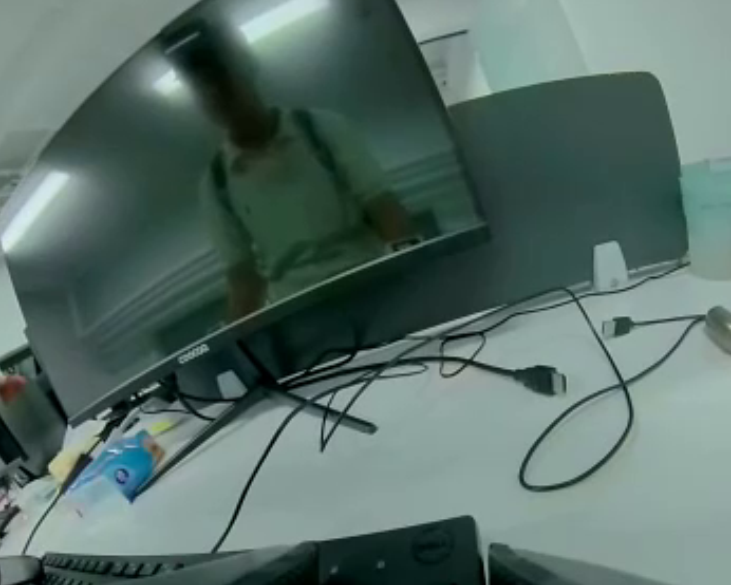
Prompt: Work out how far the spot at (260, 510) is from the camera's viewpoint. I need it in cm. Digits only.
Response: 19.5

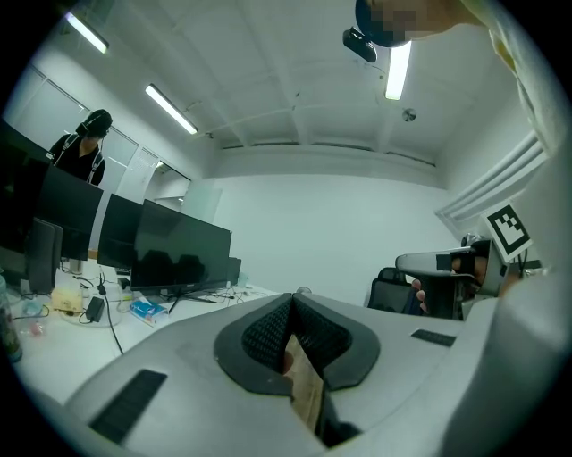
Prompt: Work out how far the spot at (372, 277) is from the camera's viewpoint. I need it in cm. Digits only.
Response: 155.7

